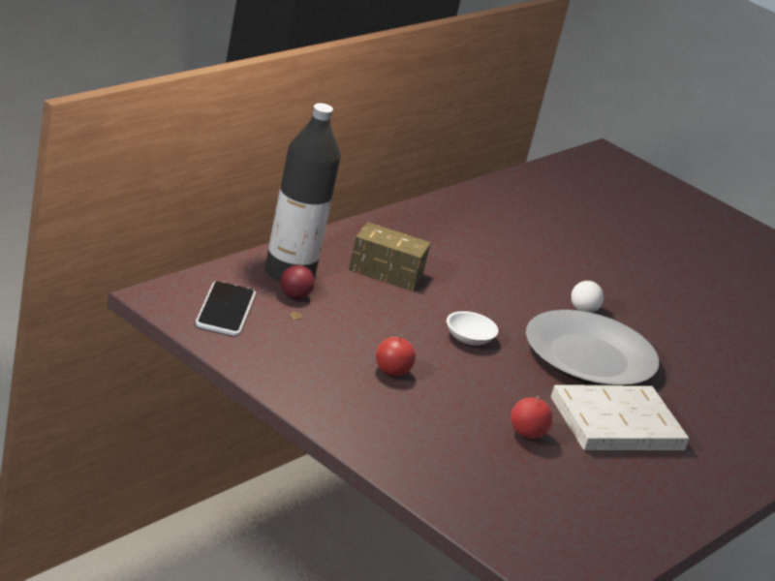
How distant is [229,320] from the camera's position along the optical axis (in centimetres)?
275.1

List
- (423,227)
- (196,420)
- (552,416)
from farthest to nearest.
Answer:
1. (196,420)
2. (423,227)
3. (552,416)

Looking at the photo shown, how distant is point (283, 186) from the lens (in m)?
2.846

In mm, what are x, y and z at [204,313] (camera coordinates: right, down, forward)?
(-293, 36, 2754)

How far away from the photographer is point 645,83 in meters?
6.269

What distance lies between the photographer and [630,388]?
2.790m

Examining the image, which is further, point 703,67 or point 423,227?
point 703,67

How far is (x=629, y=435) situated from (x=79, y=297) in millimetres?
993

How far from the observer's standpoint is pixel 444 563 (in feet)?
11.733

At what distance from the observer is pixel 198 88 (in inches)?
116.83

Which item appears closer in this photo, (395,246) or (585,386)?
(585,386)

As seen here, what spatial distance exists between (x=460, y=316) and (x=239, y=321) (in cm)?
38.5

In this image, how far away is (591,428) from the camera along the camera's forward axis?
2661 mm

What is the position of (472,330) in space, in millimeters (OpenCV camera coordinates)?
(143, 68, 2890)

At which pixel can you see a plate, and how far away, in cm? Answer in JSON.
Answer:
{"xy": [592, 347], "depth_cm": 292.6}

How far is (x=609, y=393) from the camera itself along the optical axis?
2764 mm

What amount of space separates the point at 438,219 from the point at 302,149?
1.659 feet

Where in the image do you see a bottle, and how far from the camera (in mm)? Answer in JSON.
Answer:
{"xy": [304, 197], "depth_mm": 2827}

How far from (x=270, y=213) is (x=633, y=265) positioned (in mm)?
696
